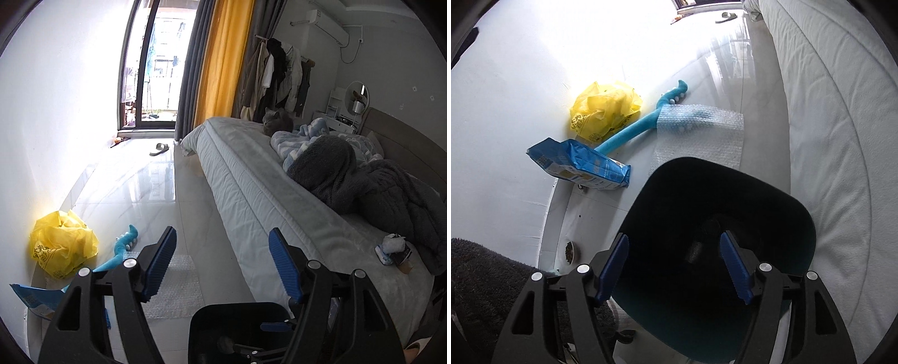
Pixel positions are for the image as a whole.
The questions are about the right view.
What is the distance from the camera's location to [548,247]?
0.634 metres

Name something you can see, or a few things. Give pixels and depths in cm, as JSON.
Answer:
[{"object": "dark bin", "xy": [781, 196], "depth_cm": 15.3}, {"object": "yellow bag", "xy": [604, 112], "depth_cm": 61.7}]

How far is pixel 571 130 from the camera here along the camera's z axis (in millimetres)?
664

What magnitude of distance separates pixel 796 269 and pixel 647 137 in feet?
2.051

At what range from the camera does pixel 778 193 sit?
0.155 m

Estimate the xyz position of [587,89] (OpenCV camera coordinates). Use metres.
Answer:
(-0.388, -0.444, 0.604)

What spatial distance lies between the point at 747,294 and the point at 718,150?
484 millimetres

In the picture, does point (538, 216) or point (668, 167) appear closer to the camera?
point (668, 167)

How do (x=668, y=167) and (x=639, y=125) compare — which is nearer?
(x=668, y=167)

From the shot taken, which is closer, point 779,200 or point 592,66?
point 779,200

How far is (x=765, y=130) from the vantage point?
0.464 metres

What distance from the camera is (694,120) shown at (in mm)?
535

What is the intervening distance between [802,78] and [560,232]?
986 mm

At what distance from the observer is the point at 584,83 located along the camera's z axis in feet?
2.184

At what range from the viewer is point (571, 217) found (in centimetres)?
68.5

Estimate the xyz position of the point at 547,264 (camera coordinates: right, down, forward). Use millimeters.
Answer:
(-627, 371, 618)

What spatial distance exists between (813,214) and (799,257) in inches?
1.95

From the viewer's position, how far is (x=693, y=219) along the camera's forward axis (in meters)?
0.393
